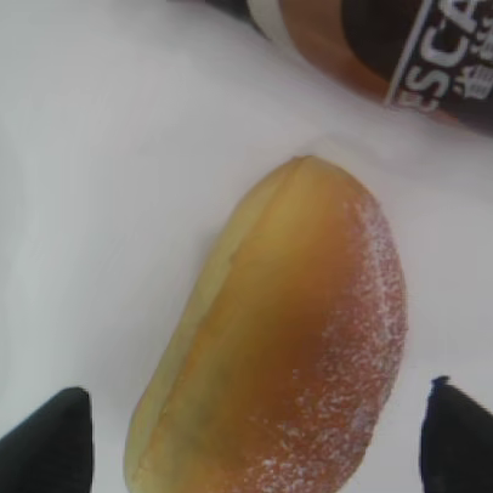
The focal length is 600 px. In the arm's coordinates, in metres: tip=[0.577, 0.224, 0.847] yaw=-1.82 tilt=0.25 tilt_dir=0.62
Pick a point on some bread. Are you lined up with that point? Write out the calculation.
Bread: at (275, 366)
Spot straight below the gripper: (271, 387)
Error right in the image ≈ 0.000 m
Error up in the image ≈ 0.005 m
Image right, in the arm's axes = (cos(yaw), sin(yaw)) = (cos(-1.82), sin(-1.82)) = (-0.247, -0.969)
Image up, in the arm's axes = (-sin(yaw), cos(yaw)) = (0.969, -0.247)
Move = error right · image right + error up · image up = 0.000 · (-0.247, -0.969) + 0.005 · (0.969, -0.247) = (0.005, -0.001) m
Target = tip + move = (0.577, 0.224) + (0.005, -0.001) = (0.582, 0.223) m
Length of the move = √(0.005² + (-0.001)²) = 0.005 m
Lined up (within 0.02 m)? 0.005 < 0.02, so yes
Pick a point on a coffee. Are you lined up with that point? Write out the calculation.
Coffee: at (463, 62)
Spot straight below the gripper: (271, 387)
Error right in the image ≈ 0.038 m
Error up in the image ≈ 0.074 m
Image right, in the arm's axes = (cos(yaw), sin(yaw)) = (cos(-1.82), sin(-1.82)) = (-0.247, -0.969)
Image up, in the arm's axes = (-sin(yaw), cos(yaw)) = (0.969, -0.247)
Move = error right · image right + error up · image up = 0.038 · (-0.247, -0.969) + 0.074 · (0.969, -0.247) = (0.062, -0.055) m
Target = tip + move = (0.577, 0.224) + (0.062, -0.055) = (0.639, 0.169) m
Length of the move = √(0.062² + (-0.055)²) = 0.083 m
Lined up (within 0.02 m)? 0.083 ≥ 0.02, so no
